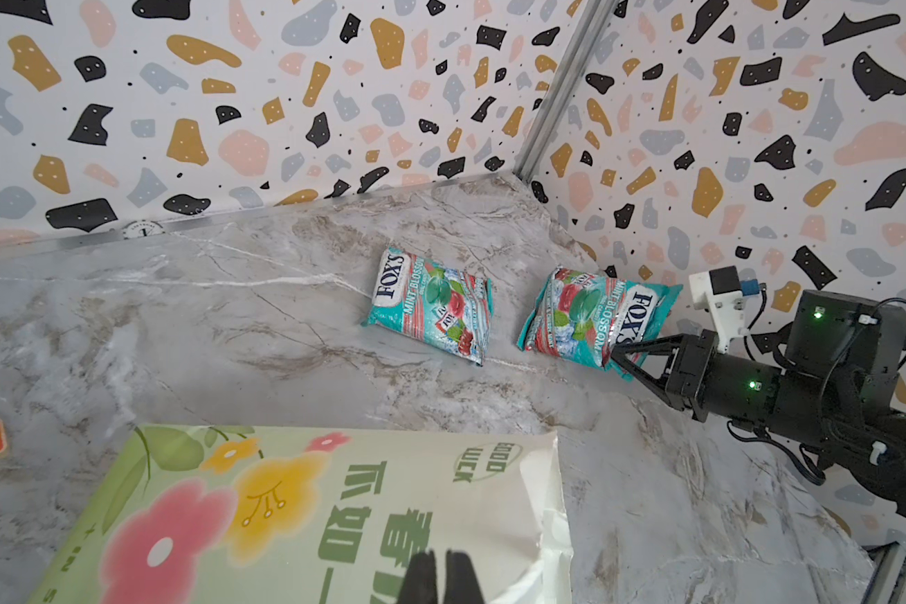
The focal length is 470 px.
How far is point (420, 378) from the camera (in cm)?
50.4
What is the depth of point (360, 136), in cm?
62.6
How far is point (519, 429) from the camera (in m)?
0.50
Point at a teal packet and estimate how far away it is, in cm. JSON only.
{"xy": [430, 300], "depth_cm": 52.7}
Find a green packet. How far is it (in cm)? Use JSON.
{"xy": [217, 589], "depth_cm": 17.1}
